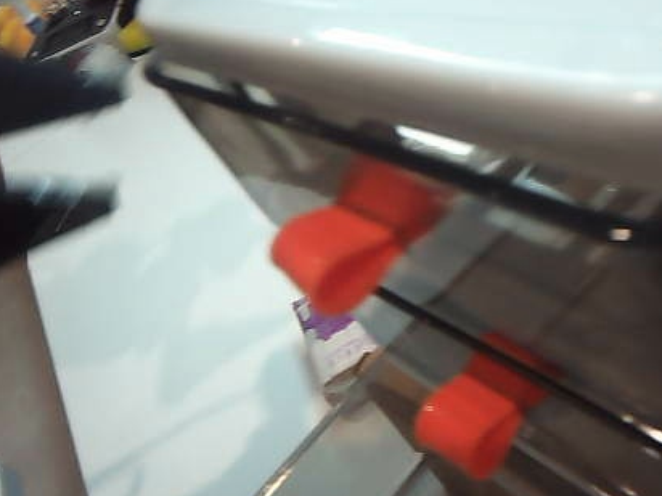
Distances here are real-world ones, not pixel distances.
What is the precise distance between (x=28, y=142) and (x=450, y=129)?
967 mm

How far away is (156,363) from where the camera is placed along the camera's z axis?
496 mm

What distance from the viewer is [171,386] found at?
0.472 metres

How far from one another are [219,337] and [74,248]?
0.257 meters

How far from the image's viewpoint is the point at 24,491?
0.474 meters

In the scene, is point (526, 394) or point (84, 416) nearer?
point (526, 394)

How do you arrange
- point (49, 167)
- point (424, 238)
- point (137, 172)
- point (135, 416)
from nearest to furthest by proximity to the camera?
1. point (424, 238)
2. point (135, 416)
3. point (137, 172)
4. point (49, 167)

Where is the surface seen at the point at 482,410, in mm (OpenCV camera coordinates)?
(27, 29, 129)

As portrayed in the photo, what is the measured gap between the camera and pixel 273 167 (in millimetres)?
125

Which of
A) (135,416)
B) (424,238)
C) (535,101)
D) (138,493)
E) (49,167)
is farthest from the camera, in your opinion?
(49,167)

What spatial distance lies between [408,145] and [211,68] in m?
0.045

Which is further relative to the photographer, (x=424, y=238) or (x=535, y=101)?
(x=424, y=238)

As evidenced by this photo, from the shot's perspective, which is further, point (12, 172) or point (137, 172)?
point (12, 172)

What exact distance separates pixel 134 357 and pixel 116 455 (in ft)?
0.263

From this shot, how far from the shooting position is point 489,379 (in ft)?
0.431

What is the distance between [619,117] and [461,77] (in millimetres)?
18

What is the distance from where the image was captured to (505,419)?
0.128 metres

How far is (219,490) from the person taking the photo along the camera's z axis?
390 millimetres

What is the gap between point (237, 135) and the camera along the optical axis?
0.125m

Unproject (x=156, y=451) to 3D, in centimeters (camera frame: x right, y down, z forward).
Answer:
(-10.1, 11.9, 43.6)

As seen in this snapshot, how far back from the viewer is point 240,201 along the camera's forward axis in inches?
23.29

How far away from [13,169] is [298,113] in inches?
34.92

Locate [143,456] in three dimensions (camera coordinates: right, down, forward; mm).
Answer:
(-109, 123, 438)
